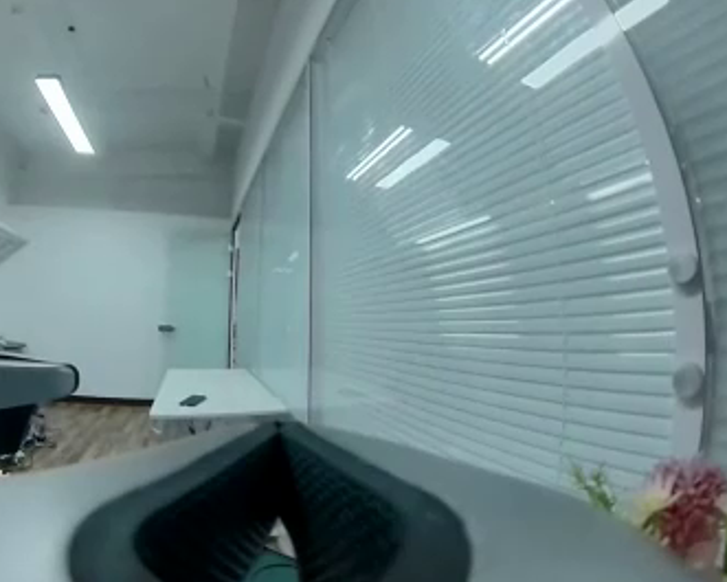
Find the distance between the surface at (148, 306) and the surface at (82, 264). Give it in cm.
Roughly 107.3 cm in a straight line.
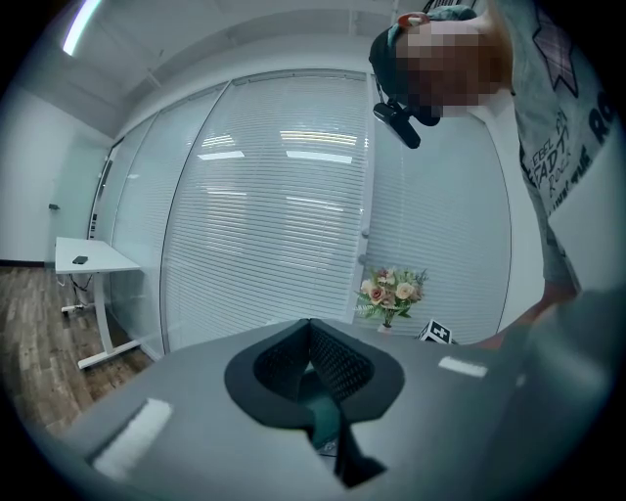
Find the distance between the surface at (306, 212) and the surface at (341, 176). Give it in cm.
Roughly 23.4 cm in a straight line.
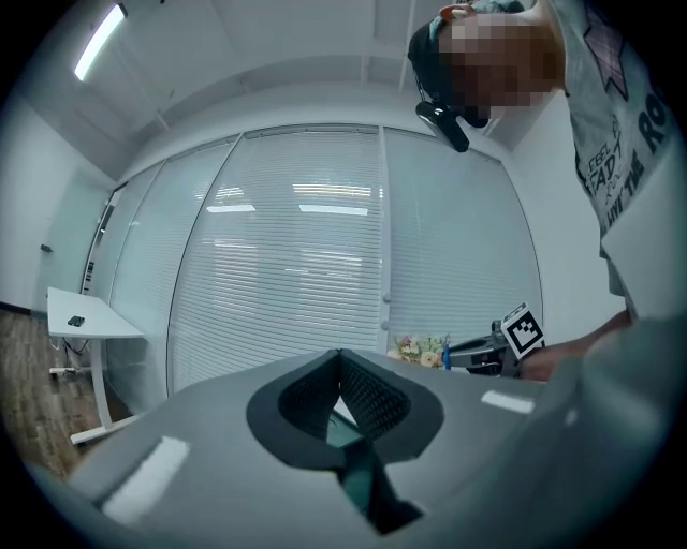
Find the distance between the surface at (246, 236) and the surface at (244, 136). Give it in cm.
Roughly 103.4 cm in a straight line.
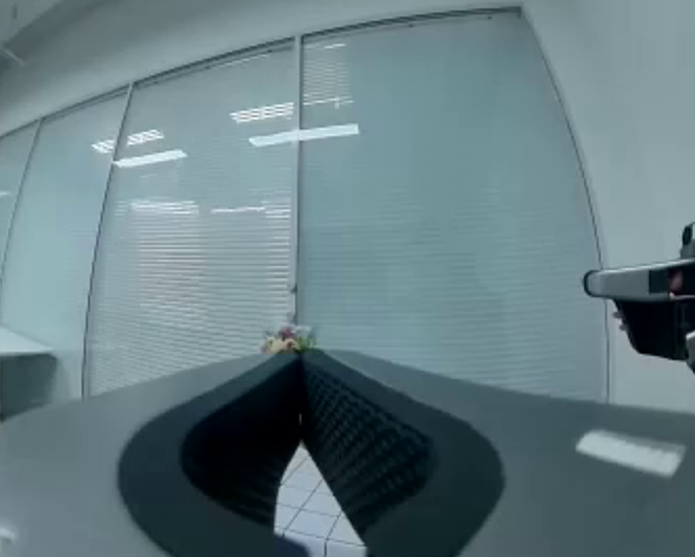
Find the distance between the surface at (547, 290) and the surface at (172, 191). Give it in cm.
Roughly 160.4 cm in a straight line.
